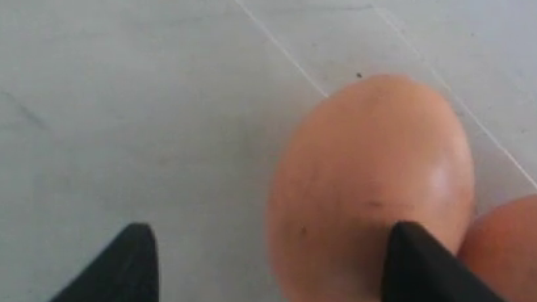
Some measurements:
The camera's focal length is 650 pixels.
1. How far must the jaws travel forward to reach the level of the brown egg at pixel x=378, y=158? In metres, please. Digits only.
0.012
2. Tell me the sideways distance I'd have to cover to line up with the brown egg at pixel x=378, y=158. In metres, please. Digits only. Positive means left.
-0.020
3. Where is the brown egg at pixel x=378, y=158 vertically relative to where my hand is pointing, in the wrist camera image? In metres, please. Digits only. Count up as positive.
0.017
